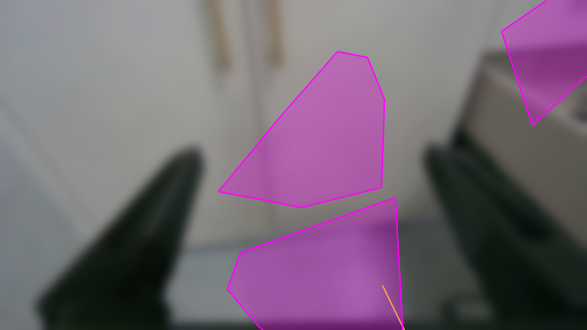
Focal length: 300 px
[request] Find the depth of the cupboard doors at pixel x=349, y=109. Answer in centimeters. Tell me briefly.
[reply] About 53.3 centimeters from the camera.
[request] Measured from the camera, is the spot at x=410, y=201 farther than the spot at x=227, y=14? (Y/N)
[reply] Y
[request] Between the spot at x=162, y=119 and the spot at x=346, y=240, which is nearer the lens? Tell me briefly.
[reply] The spot at x=162, y=119 is nearer.
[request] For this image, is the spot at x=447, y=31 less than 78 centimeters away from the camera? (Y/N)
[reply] Y
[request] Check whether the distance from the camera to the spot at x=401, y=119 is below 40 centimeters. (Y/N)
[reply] N
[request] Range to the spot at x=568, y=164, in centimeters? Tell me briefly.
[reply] Maybe 40.1 centimeters.
